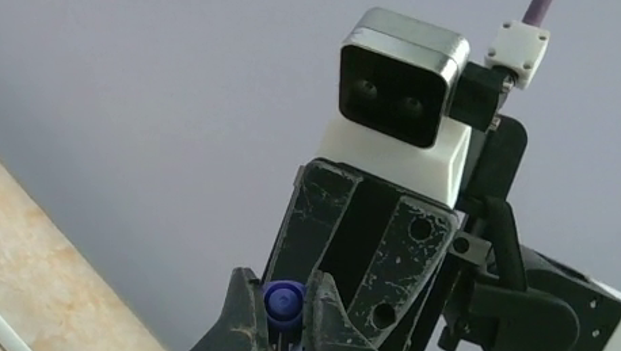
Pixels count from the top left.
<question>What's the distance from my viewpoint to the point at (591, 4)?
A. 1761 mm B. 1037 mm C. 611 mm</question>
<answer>C</answer>
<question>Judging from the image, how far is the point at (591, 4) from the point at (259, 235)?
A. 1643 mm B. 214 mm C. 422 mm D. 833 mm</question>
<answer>C</answer>
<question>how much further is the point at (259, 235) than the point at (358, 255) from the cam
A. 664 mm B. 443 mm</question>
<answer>B</answer>
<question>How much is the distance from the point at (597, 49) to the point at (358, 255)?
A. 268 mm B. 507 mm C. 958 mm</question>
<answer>B</answer>
